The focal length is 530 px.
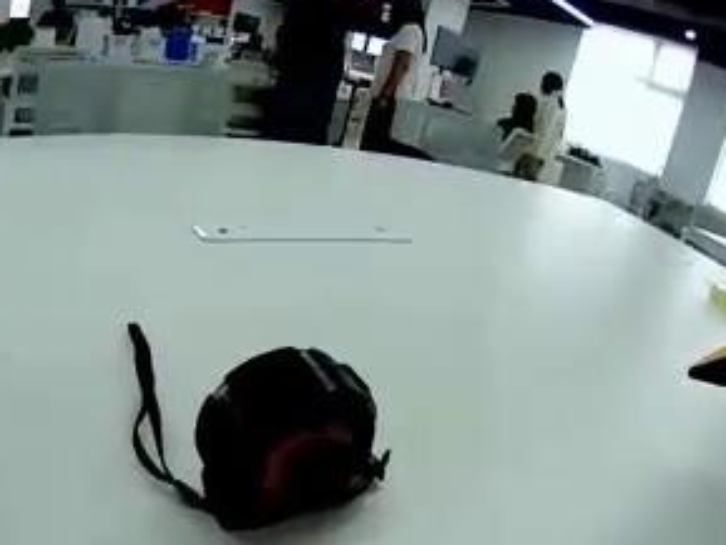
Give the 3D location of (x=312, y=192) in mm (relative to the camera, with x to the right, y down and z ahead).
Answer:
(-82, -133, 863)

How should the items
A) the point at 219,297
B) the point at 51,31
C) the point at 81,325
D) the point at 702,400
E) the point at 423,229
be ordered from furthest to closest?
the point at 51,31, the point at 423,229, the point at 702,400, the point at 219,297, the point at 81,325

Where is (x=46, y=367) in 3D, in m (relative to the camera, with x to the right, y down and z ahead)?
(-0.213, 0.057, 0.306)

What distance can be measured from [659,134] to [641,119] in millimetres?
303

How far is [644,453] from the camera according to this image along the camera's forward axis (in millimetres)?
385

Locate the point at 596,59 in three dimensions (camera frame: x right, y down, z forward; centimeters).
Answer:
(303.5, -291.4, 611.3)

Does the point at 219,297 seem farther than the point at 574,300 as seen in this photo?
No

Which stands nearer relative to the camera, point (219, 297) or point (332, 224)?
point (219, 297)

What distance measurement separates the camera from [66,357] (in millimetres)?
323

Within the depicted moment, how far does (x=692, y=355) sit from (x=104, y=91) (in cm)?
120.8

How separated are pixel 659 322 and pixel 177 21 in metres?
6.862

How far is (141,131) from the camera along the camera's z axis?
3.531 feet

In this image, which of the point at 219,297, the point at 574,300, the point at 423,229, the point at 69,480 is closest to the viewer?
the point at 69,480

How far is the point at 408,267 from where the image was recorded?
2.082ft

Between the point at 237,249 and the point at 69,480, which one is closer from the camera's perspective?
the point at 69,480

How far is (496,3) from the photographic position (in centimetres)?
674.8

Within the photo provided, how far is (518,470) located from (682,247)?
172.4 cm

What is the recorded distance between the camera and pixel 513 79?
6.921 meters

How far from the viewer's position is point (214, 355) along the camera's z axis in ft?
1.220

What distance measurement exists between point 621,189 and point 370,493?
6.374 meters

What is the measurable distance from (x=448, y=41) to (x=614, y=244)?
4.572 meters

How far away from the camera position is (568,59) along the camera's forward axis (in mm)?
6325

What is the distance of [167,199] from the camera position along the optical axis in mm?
670
